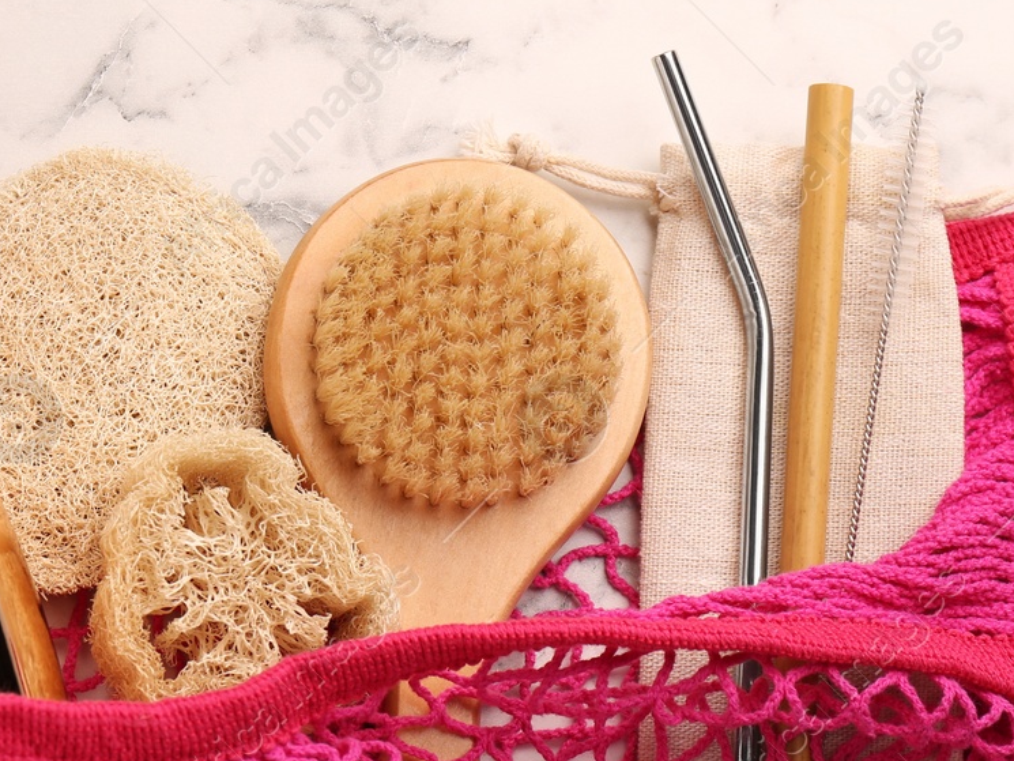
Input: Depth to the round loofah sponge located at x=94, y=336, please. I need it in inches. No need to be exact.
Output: About 16 in from the camera.
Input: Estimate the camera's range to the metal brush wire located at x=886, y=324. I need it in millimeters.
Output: Depth: 411 mm.
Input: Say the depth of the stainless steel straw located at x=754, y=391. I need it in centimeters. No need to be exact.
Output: The depth is 40 cm.
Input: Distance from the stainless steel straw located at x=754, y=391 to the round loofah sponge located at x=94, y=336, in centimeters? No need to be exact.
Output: Around 15 cm, point to point.
